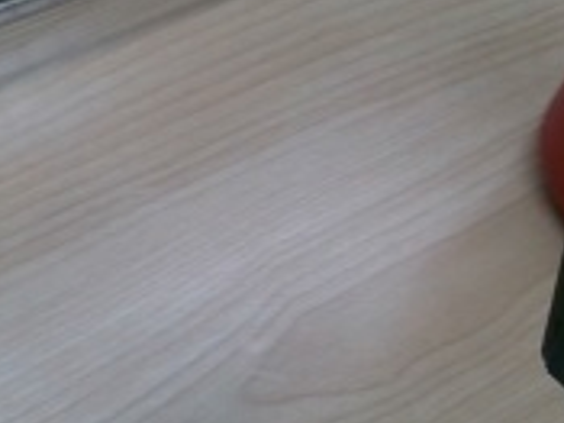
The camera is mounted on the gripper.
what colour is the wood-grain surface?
pale beige, a bit greyish
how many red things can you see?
there's one red thing, partly in view at the right edge.
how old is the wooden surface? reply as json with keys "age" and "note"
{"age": null, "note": "can't tell the age of the surface from a photo"}
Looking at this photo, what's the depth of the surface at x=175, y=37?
217 mm
